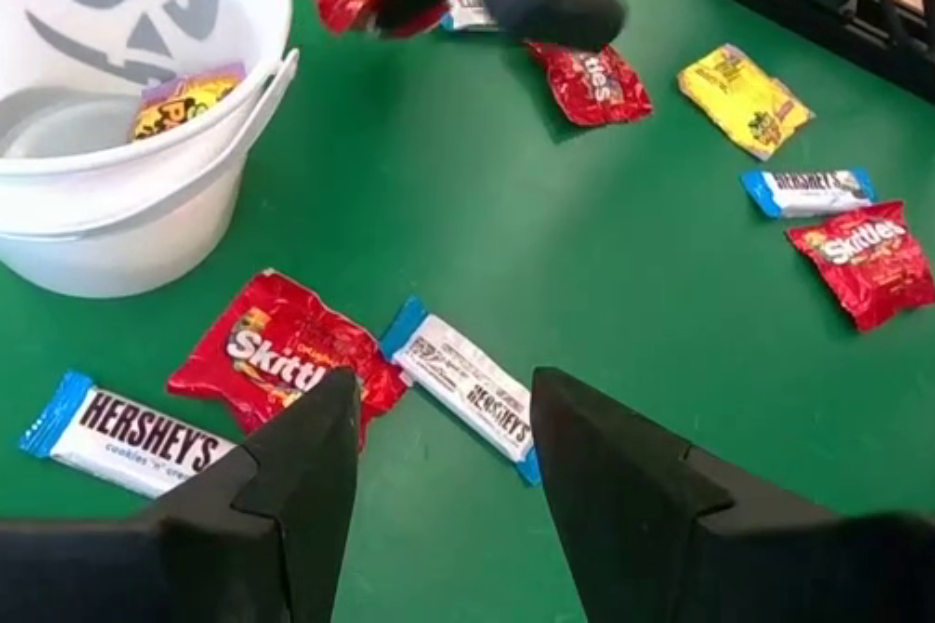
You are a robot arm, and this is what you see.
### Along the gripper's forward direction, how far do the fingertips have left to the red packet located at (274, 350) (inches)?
approximately 5.3 inches

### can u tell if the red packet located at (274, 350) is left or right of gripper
left

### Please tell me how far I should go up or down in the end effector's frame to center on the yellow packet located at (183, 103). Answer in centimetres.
up: 4.4 centimetres

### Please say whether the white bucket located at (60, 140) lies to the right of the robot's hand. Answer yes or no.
no

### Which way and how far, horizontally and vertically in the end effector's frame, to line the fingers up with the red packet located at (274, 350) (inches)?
left: 2.5 inches and down: 2.1 inches

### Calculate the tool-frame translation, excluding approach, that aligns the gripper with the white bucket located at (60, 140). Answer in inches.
left: 6.6 inches and up: 1.1 inches

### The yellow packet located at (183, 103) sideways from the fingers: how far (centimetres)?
left: 10.5 centimetres

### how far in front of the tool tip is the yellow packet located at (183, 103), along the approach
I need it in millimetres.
approximately 178 millimetres

